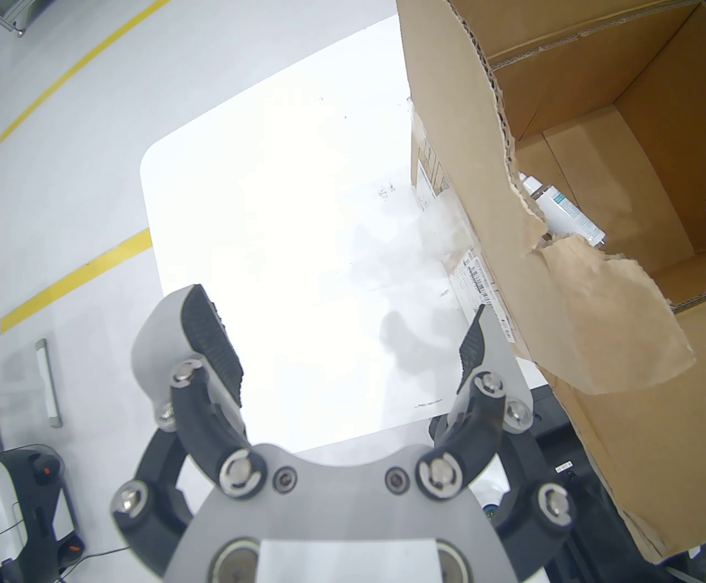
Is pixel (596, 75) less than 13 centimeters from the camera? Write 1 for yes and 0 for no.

0

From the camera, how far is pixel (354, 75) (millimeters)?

400 millimeters

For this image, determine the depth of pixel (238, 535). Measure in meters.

0.052 meters

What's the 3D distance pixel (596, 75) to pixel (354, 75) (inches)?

12.4 inches

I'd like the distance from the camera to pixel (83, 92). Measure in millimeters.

1421 millimeters

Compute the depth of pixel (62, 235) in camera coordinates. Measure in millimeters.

1341 millimeters

